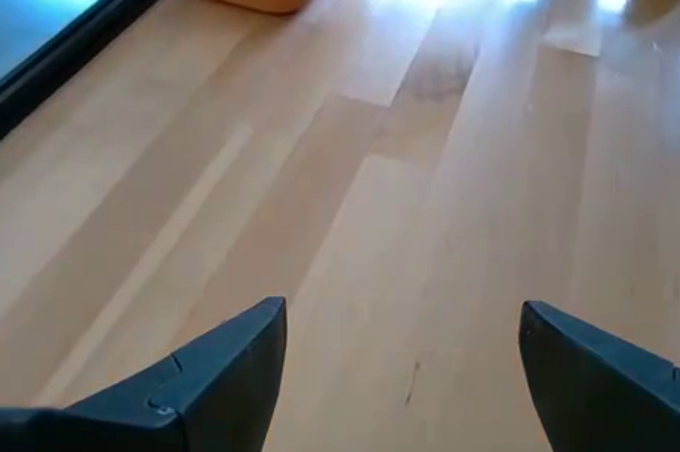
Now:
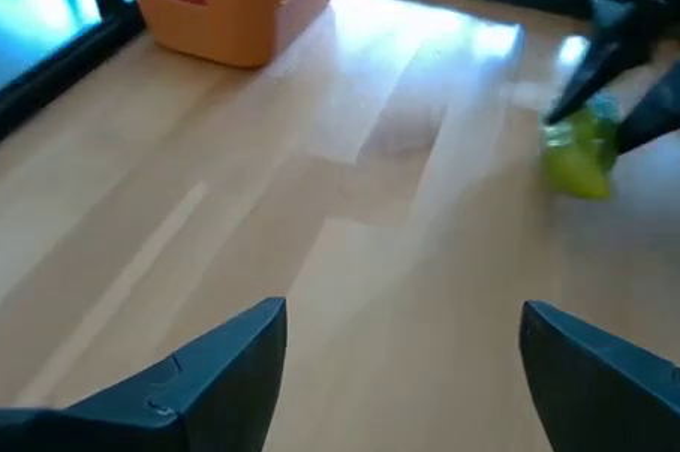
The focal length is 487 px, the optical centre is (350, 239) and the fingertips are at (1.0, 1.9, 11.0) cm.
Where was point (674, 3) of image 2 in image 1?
out of view
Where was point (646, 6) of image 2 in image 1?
out of view
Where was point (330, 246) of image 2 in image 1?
[367, 186]
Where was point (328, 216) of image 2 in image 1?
[365, 158]
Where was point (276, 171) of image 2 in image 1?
[314, 114]
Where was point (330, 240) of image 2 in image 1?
[365, 184]
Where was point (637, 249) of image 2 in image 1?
[666, 186]
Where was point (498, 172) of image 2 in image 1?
[530, 114]
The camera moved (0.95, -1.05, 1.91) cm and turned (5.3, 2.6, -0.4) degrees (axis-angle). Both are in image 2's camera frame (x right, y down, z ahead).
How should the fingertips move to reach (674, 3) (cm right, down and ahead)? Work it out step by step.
Same point in image 1: out of view, so can't triangulate
Depth ≈ 25.1 cm
Right of the camera ≈ 17.0 cm
Down from the camera ≈ -12.4 cm
Offset = (right, down, depth) - fingertips = (17.0, -12.4, 25.1) - (1.0, 1.9, 11.0) = (16.0, -14.3, 14.1) cm
Between the fingers? no
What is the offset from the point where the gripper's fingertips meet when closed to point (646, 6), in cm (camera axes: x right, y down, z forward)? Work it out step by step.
Same point in image 1: out of view, so can't triangulate
Depth ≈ 25.0 cm
Right of the camera ≈ 15.4 cm
Down from the camera ≈ -12.1 cm
Offset = (right, down, depth) - fingertips = (15.4, -12.1, 25.0) - (1.0, 1.9, 11.0) = (14.4, -14.0, 14.0) cm
Between the fingers? no
